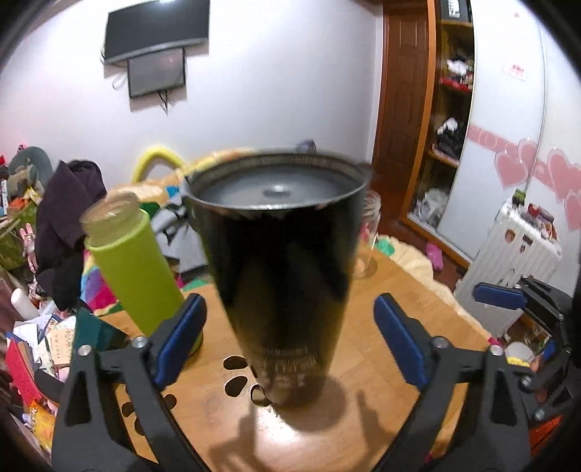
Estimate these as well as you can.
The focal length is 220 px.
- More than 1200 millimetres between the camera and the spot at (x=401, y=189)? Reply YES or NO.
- YES.
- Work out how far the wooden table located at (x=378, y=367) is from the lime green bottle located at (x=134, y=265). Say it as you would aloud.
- Two hundred fifty-two millimetres.
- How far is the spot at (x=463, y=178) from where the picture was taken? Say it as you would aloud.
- One thousand four millimetres.
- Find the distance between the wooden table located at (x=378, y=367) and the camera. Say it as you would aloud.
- One hundred ninety-eight millimetres.
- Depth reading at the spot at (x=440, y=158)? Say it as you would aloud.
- One thousand one hundred fifty-six millimetres.
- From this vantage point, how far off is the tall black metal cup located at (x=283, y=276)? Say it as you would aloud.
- Sixty-five millimetres.
